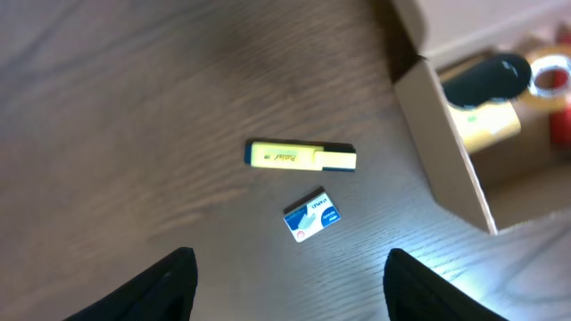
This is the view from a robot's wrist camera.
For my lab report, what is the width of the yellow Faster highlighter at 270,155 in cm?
Around 2.5 centimeters

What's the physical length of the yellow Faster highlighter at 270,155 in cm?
Around 11.5 centimeters

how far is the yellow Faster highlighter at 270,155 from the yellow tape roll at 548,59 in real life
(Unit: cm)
Around 26.8 centimeters

